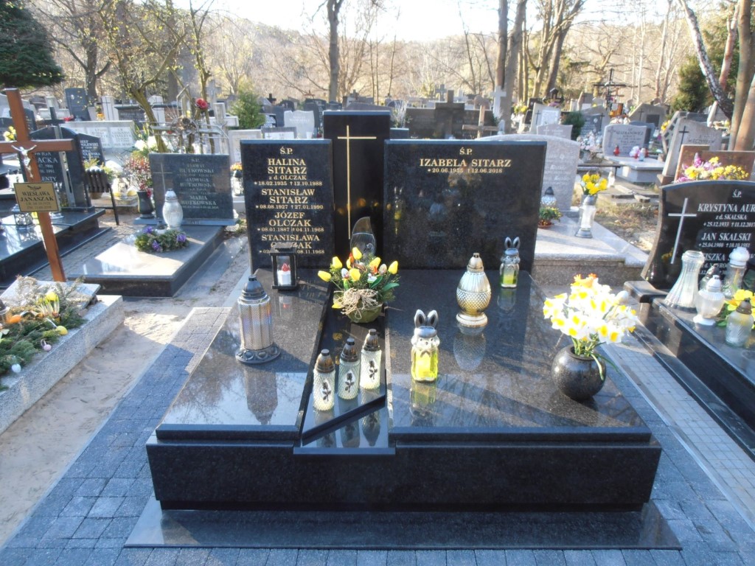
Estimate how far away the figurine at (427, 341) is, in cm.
213.8
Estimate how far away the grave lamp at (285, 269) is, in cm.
308.9
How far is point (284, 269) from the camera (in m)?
3.02
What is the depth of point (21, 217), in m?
4.75
